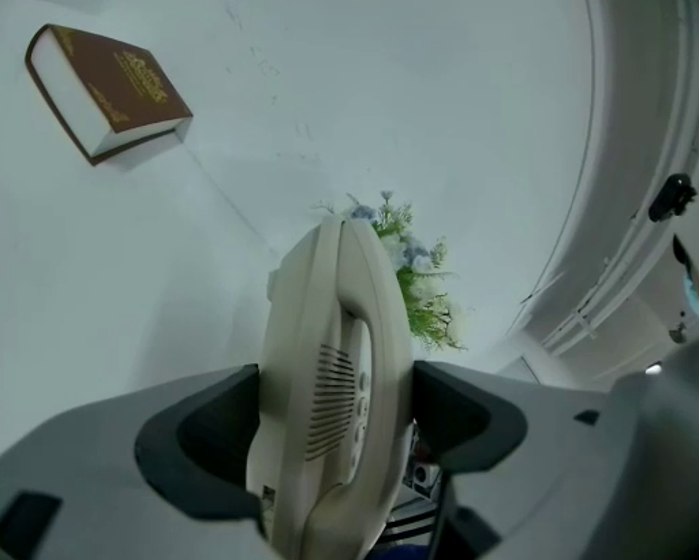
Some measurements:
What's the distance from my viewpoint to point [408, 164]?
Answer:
Roughly 16.7 inches
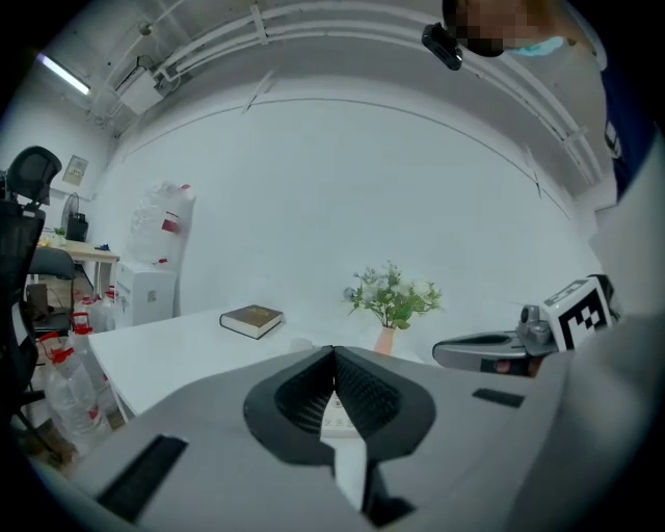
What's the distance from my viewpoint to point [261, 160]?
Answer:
Roughly 29.3 inches
